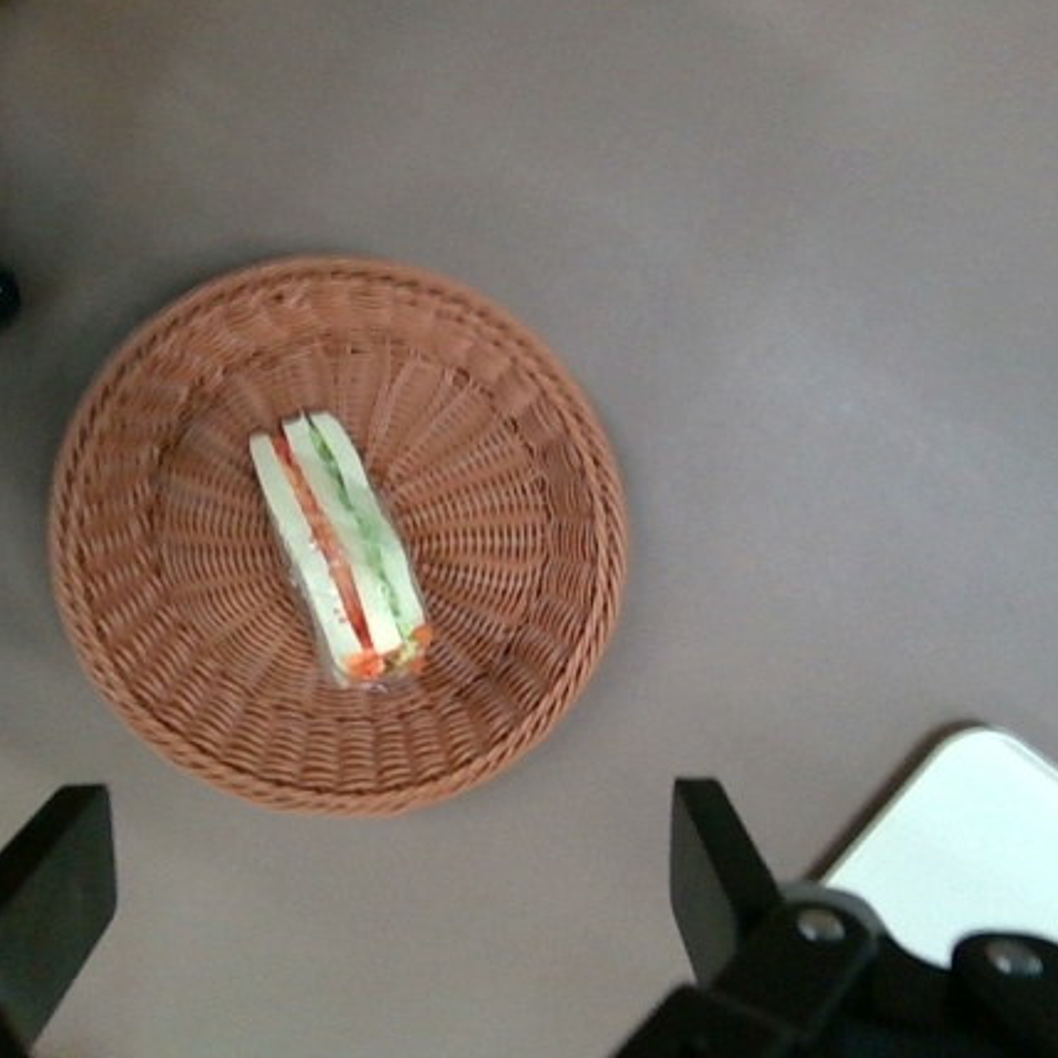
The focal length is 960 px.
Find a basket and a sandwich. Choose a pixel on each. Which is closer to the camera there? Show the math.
Basket: pixel (510, 468), depth ≈ 52.5 cm
Sandwich: pixel (342, 552), depth ≈ 45.2 cm
Comparison: 45.2 < 52.5
Closer: sandwich
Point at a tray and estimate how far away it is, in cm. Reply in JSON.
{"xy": [1056, 883], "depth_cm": 59.0}
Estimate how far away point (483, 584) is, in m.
0.54
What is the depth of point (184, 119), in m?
0.50
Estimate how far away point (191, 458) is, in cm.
51.9
